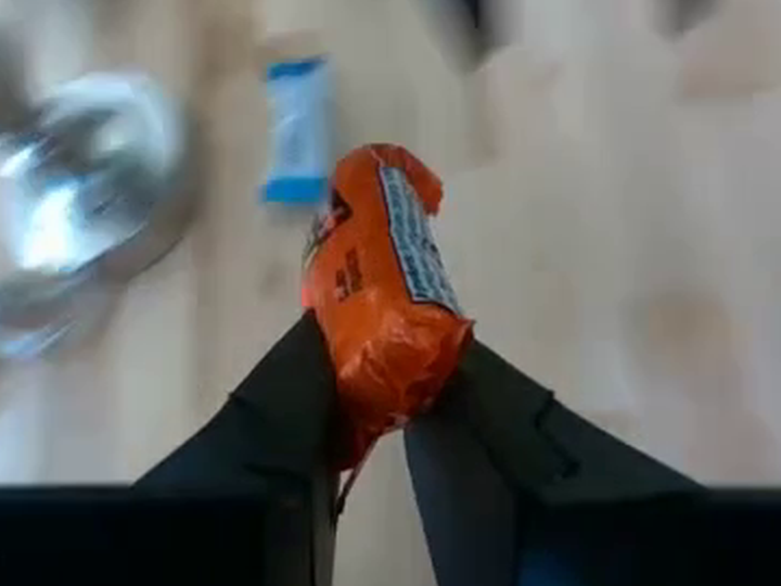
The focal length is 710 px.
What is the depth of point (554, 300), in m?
0.327
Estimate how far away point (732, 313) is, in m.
0.300
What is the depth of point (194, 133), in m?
0.433
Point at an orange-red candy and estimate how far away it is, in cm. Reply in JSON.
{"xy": [385, 291], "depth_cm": 8.4}
